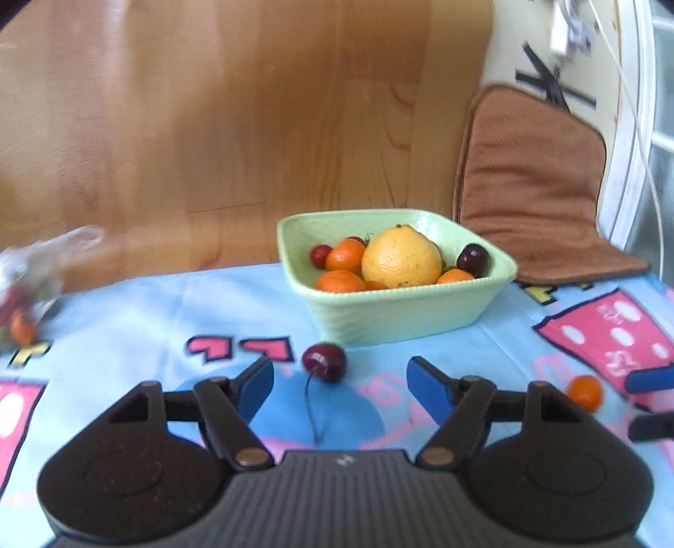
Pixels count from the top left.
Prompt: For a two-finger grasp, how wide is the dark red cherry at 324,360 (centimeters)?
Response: About 2.6 centimeters.

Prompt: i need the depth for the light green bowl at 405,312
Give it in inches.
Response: About 7.6 inches.

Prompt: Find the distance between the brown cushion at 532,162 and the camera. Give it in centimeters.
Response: About 36.9 centimeters.

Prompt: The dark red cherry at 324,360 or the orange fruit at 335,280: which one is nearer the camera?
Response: The dark red cherry.

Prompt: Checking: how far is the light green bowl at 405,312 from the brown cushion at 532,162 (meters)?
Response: About 0.354 meters.

